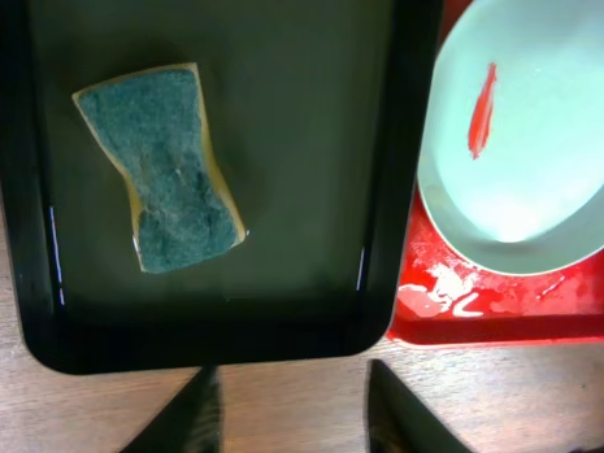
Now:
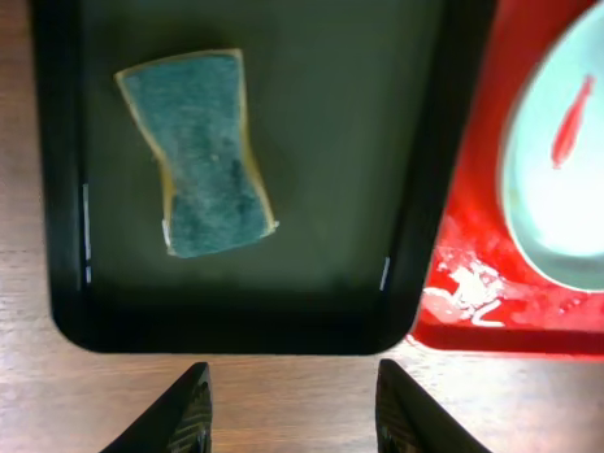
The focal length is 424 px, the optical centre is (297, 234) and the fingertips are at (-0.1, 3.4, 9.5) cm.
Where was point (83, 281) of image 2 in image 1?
[57, 303]
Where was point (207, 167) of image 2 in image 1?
[171, 182]
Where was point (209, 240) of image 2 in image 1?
[180, 254]
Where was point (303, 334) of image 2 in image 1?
[284, 339]
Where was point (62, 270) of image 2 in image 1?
[32, 294]
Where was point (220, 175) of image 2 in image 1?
[185, 189]
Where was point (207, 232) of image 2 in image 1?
[177, 247]
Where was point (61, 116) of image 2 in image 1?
[19, 141]
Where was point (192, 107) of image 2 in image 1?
[151, 123]
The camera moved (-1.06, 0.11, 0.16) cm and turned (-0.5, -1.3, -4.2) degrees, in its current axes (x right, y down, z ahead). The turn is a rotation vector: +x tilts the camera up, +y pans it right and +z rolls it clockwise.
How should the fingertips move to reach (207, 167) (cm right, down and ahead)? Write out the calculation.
In image 1: (171, 182)
Lens distortion: small
Corrected for the turn = (171, 182) rotated by (0.5, 1.3, 4.2) degrees = (185, 170)
Shift in x = 185 - 207 = -22 px
Pixels from centre = 185 - 297 = -112 px
Depth = (focal length * move right - pixels from centre * move ahead) / shift = (424 * (-1.06) - (-112) * 0.16) / (-22) = (-449.44 - (-17.92)) / (-22) = -431.52 / (-22) = 19.6 cm
Right of the camera = (x - centre x) * depth / focal length = (207 - 297) * 19.6 / 424 = -4.2 cm
Down from the camera = (y - centre y) * depth / focal length = (167 - 234) * 19.6 / 424 = -3.1 cm
Offset = (right, down, depth) - fingertips = (-4.2, -3.1, 19.6) - (-0.1, 3.4, 9.5) = (-4.1, -6.5, 10.1) cm
Between the fingers? no
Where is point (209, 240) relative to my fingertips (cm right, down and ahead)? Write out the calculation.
In image 1: (180, 254)
Lens distortion: small
Corrected for the turn = (180, 254) rotated by (0.5, 1.3, 4.2) degrees = (189, 242)
Shift in x = 189 - 209 = -20 px
Pixels from centre = 189 - 297 = -108 px
Depth = (focal length * move right - pixels from centre * move ahead) / shift = (424 * (-1.06) - (-108) * 0.16) / (-20) = (-449.44 - (-17.28)) / (-20) = -432.16 / (-20) = 21.6 cm
Right of the camera = (x - centre x) * depth / focal length = (209 - 297) * 21.6 / 424 = -4.5 cm
Down from the camera = (y - centre y) * depth / focal length = (240 - 234) * 21.6 / 424 = 0.3 cm
Offset = (right, down, depth) - fingertips = (-4.5, 0.3, 21.6) - (-0.1, 3.4, 9.5) = (-4.4, -3.1, 12.1) cm
Between the fingers? no
